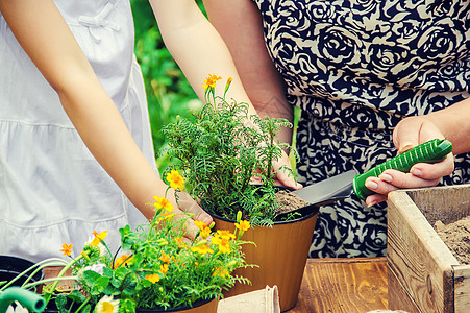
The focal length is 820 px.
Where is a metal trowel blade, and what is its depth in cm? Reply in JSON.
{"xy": [328, 189], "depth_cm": 118.1}
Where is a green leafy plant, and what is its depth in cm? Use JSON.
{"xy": [228, 157], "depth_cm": 110.0}
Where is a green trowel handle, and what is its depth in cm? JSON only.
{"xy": [404, 163], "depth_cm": 112.6}
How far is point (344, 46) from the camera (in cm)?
138.3
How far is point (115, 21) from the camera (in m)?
1.389
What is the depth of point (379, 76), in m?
1.379
